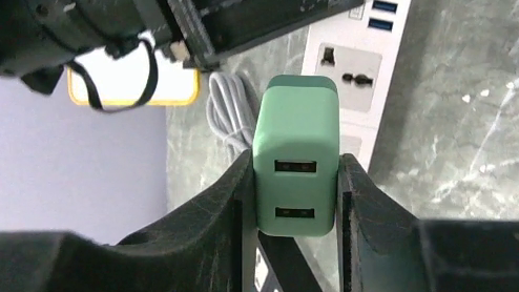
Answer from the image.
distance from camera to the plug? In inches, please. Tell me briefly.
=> About 4.9 in.
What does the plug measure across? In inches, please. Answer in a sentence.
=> I'd say 1.0 in.
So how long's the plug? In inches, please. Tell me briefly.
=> Somewhere around 2.2 in.
